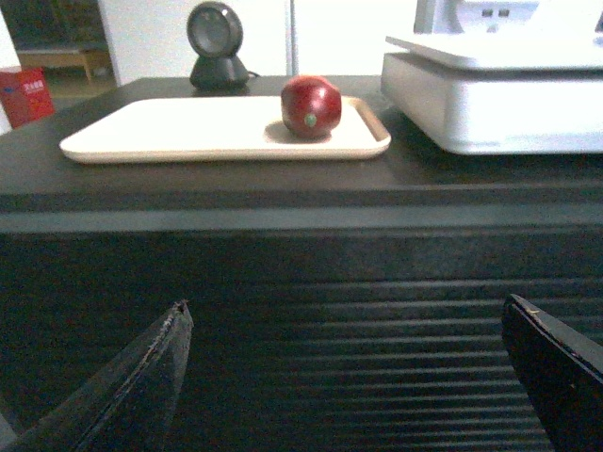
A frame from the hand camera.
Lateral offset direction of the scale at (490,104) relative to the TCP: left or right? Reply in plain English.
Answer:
Relative to the gripper, the scale at (490,104) is on the right.
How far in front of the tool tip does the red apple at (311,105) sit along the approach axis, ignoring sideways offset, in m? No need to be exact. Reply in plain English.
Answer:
To be level with the red apple at (311,105), the gripper must still advance 0.29 meters.
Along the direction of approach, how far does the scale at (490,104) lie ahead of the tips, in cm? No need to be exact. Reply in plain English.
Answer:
The axial distance from the jaws to the scale at (490,104) is 21 centimeters.
